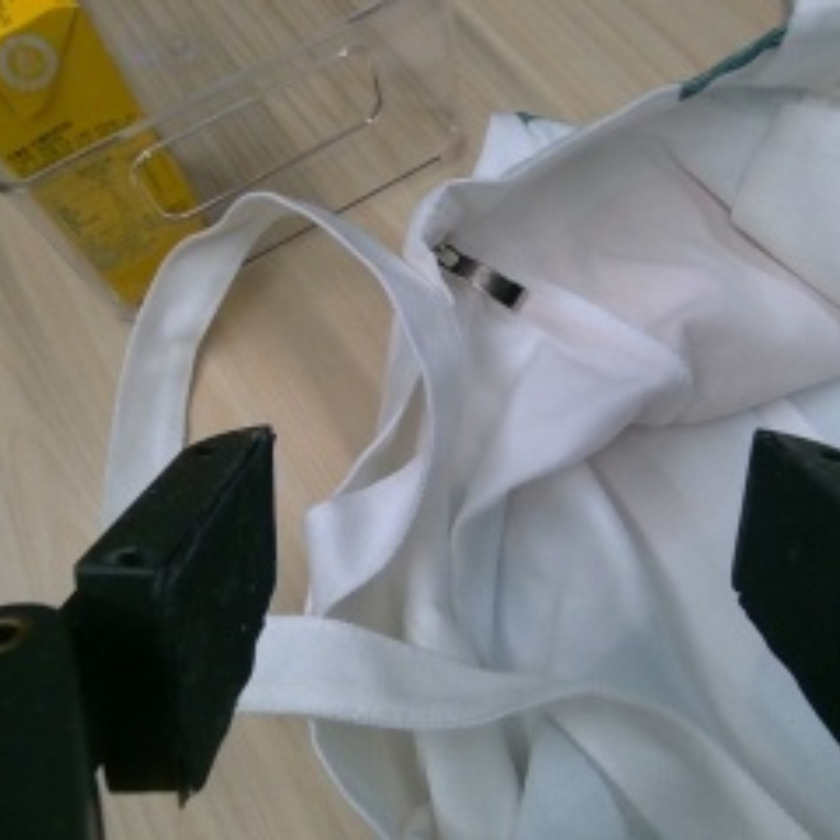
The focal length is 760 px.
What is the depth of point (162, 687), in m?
0.069
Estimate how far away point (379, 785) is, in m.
0.193
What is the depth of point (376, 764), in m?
0.195
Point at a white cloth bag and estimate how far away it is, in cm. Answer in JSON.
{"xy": [838, 253], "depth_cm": 23.3}
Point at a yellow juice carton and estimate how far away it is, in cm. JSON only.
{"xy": [19, 61], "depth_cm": 19.1}
